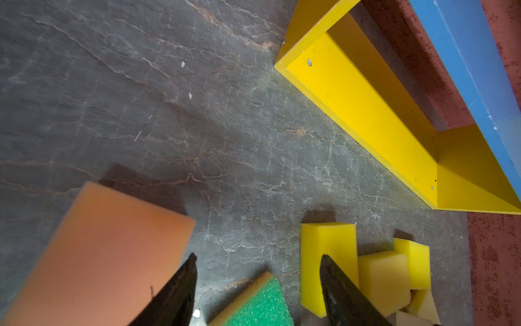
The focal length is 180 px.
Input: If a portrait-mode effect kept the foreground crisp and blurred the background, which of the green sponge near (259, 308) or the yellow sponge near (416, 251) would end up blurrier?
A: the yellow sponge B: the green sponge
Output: A
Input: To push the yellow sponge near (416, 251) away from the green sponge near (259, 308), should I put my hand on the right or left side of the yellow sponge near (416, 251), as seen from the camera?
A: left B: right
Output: A
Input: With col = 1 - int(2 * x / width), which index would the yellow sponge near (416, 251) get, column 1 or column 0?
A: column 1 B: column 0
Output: B
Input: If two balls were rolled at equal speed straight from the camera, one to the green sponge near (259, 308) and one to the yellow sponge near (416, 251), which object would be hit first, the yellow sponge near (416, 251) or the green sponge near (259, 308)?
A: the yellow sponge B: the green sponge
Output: B
